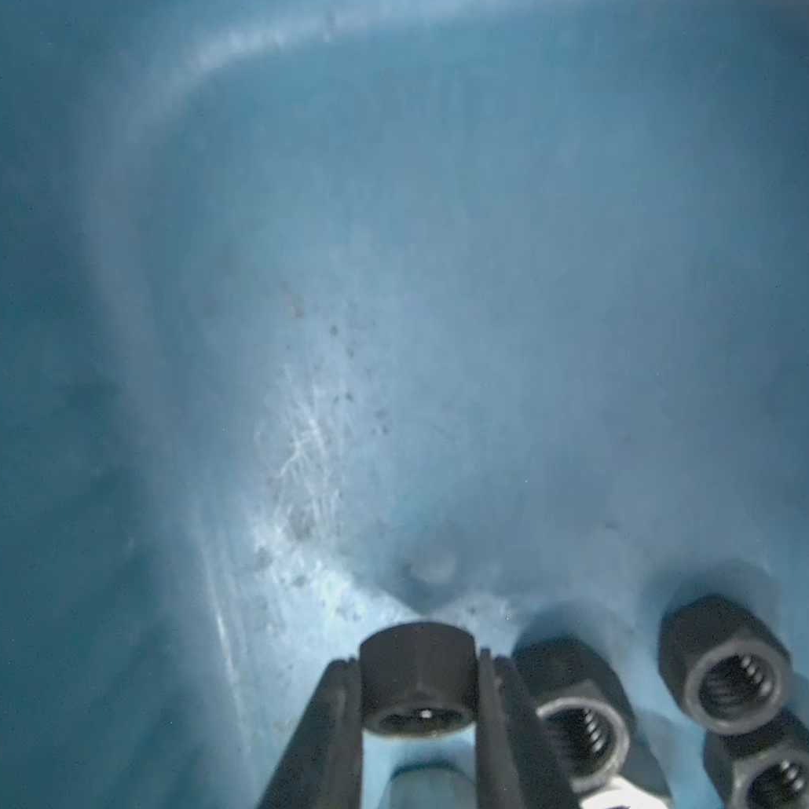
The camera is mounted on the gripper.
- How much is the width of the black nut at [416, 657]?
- Something like 1.9 cm.
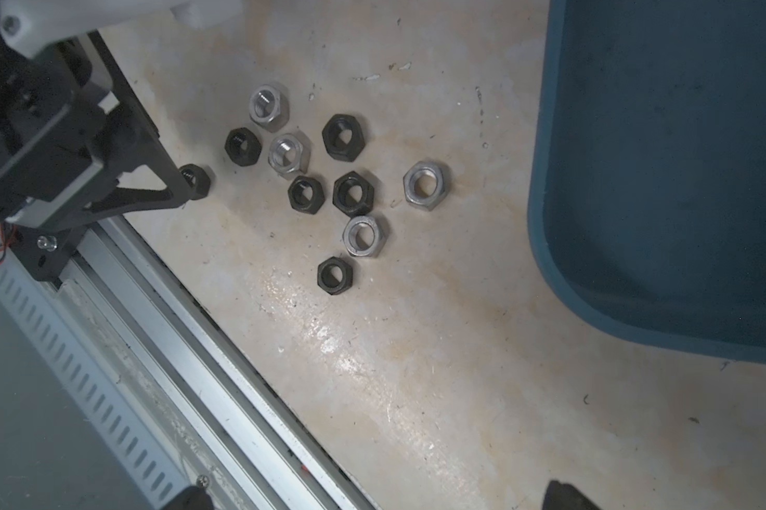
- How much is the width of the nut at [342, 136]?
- Something like 2.6 cm.
